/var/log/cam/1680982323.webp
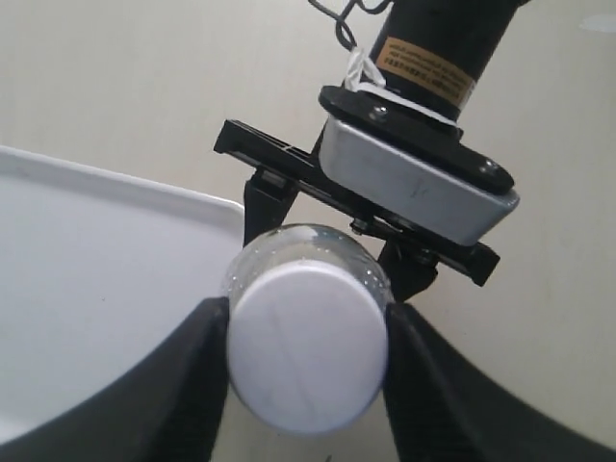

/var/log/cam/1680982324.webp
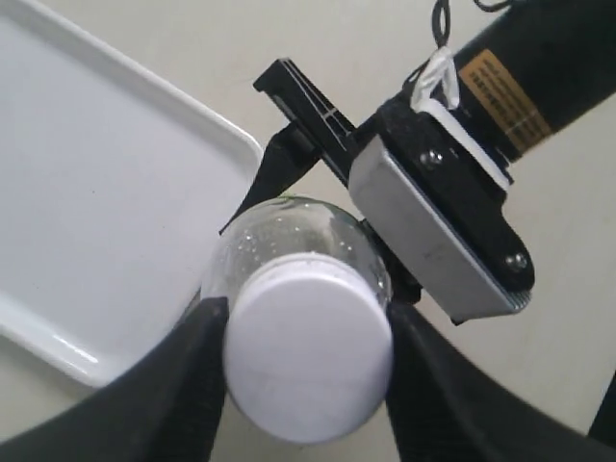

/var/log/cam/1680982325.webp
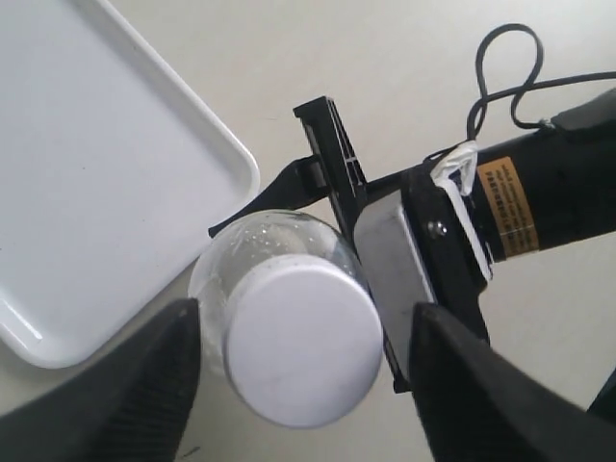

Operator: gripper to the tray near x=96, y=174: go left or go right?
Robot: left
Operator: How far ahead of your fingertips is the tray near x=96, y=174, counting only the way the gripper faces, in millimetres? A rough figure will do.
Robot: 217
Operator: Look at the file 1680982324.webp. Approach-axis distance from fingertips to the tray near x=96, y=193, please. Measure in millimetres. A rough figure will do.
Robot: 209
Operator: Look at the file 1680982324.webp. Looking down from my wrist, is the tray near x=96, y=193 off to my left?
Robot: Yes
